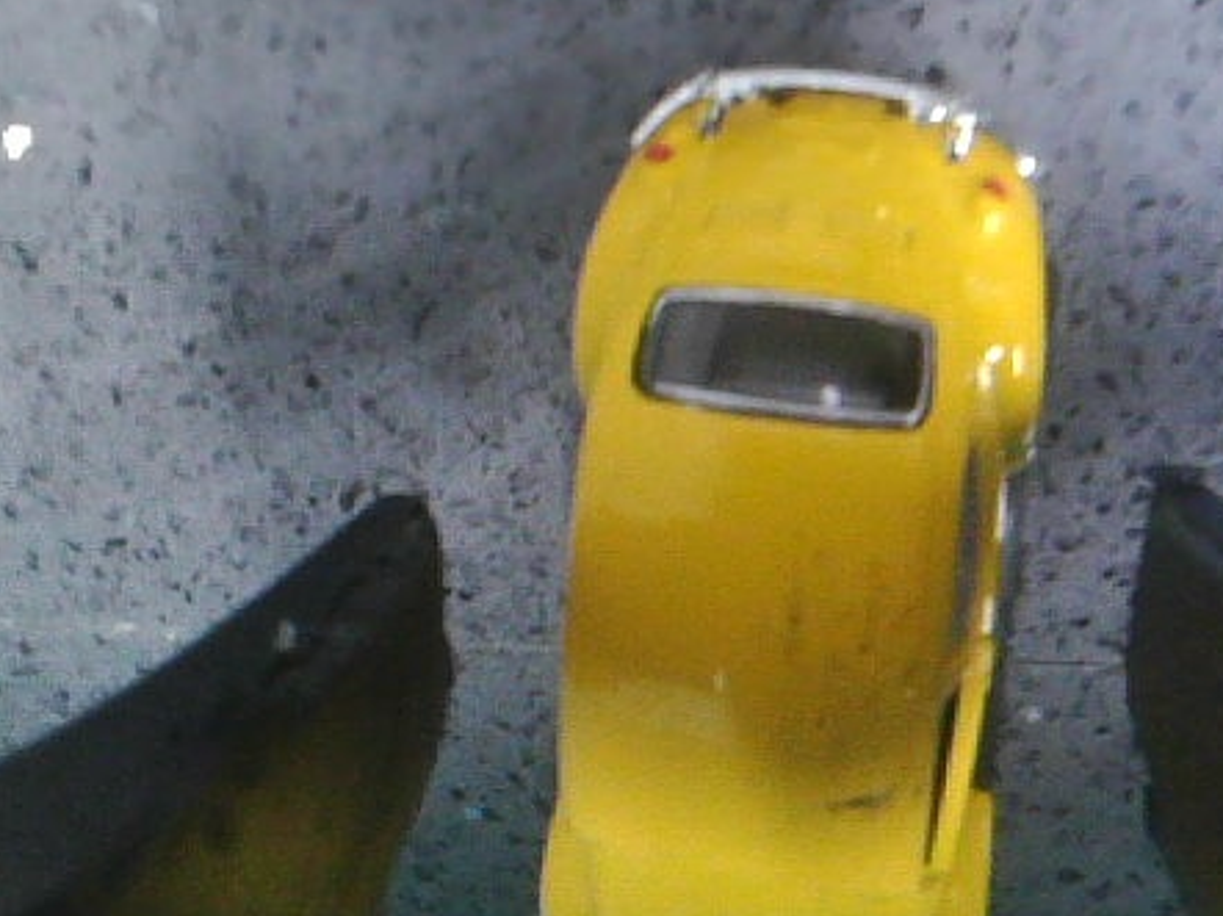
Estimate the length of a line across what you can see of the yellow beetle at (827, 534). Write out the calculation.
Actual span ~ 3.7 cm
Endpoints: (572, 520), (1000, 545)
Span in pixels = sqrt((1000 - 572)**2 + (545 - 520)**2) = 429 px
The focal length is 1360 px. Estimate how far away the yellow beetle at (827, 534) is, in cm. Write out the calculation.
Distance = focal length * actual span / span in pixels = 1360 * 3.7 / 429 = 11.7 cm
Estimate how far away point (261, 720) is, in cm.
7.9
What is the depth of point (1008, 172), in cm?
12.6
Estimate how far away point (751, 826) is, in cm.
11.6
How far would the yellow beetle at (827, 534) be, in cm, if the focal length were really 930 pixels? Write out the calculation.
Distance = focal length * actual span / span in pixels = 930 * 3.7 / 429 = 8.0 cm
